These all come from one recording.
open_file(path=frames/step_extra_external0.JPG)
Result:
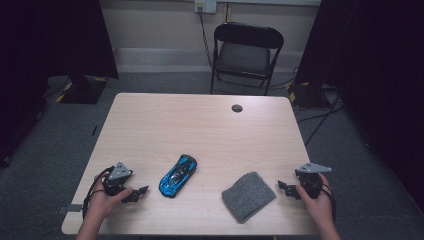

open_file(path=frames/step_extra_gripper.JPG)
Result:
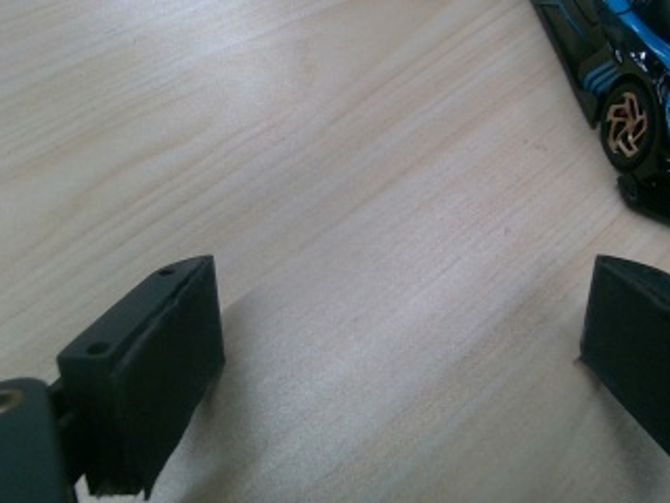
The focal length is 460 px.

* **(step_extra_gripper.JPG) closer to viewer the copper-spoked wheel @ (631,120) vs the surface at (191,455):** The surface at (191,455)
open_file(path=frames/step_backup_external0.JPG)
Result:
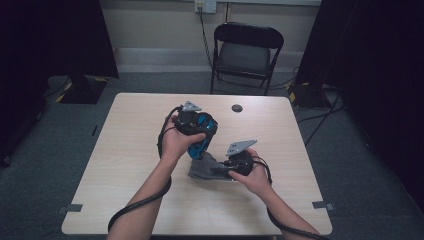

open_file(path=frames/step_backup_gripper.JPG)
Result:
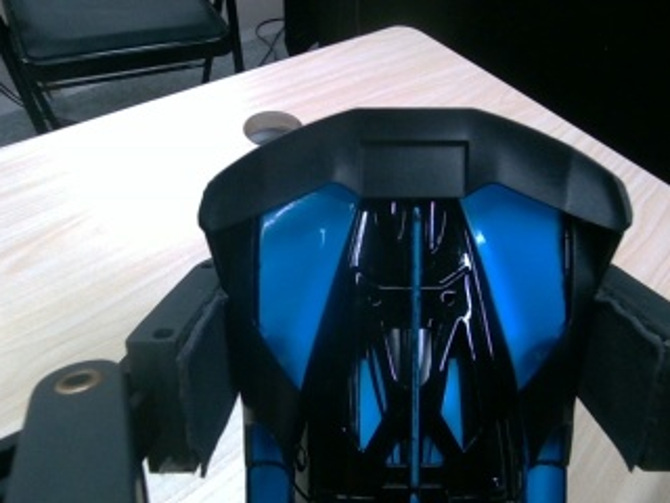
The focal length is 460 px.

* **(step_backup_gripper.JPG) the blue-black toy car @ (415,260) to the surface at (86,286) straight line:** 0.257 metres
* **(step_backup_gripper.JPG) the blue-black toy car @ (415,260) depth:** 0.069 metres
